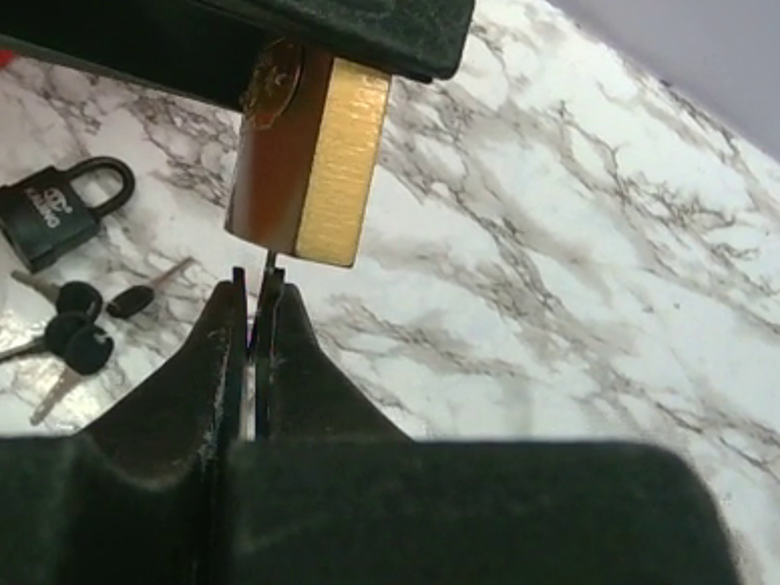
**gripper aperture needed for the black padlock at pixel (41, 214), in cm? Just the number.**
5.3

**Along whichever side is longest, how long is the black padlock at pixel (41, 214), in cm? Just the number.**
8.9

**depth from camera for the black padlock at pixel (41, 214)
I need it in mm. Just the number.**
475

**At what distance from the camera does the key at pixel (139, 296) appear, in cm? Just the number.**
47.1

